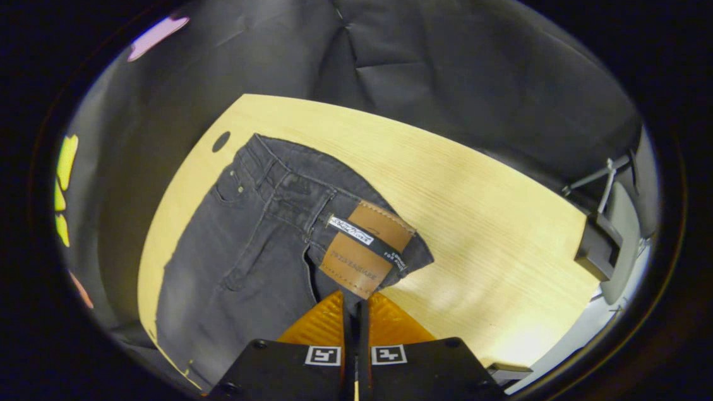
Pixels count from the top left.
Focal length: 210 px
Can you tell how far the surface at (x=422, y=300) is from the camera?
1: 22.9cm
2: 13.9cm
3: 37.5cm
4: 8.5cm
2

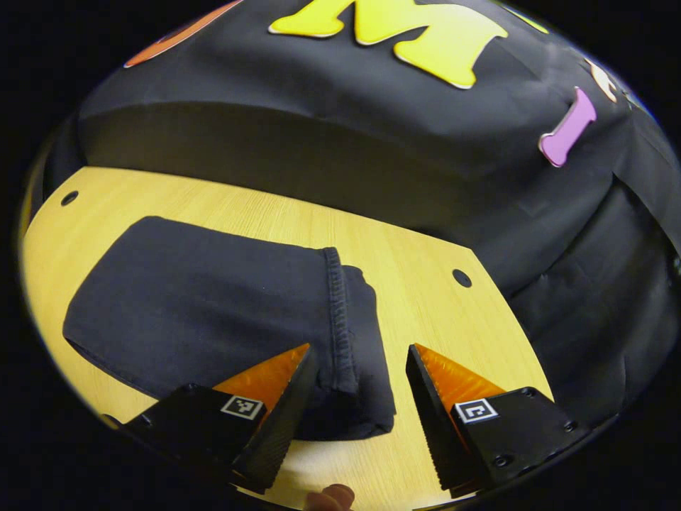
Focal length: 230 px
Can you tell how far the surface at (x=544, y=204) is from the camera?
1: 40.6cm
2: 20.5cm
1

